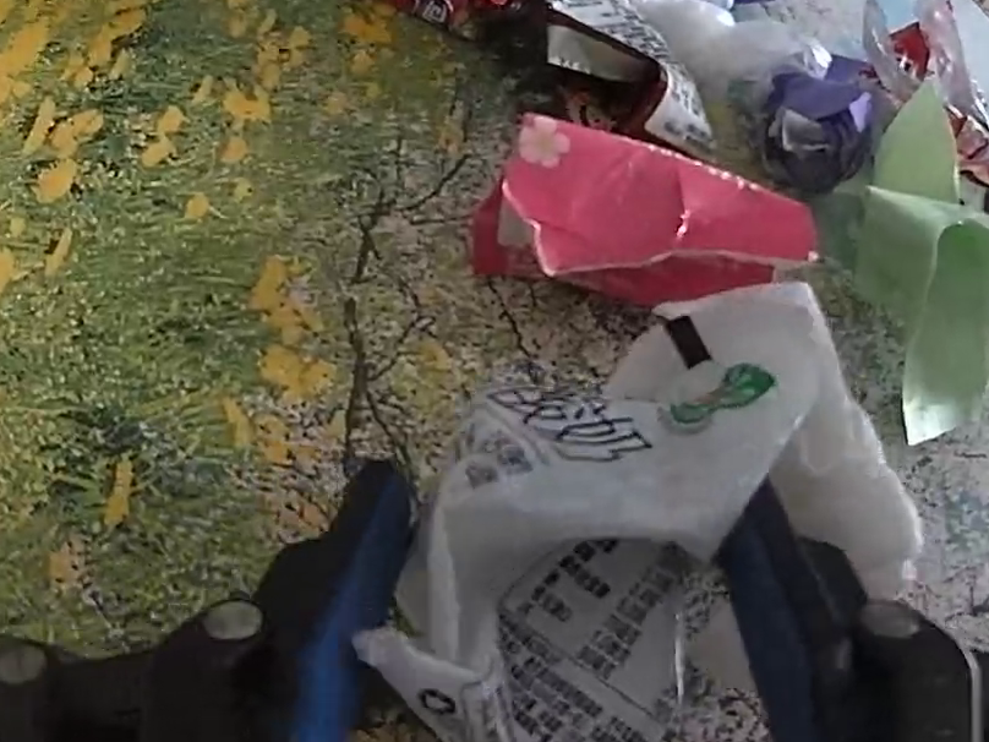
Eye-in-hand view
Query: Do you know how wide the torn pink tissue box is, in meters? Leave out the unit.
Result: 0.036
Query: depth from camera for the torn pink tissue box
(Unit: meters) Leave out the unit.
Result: 0.159
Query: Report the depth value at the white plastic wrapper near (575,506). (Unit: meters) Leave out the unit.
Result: 0.103
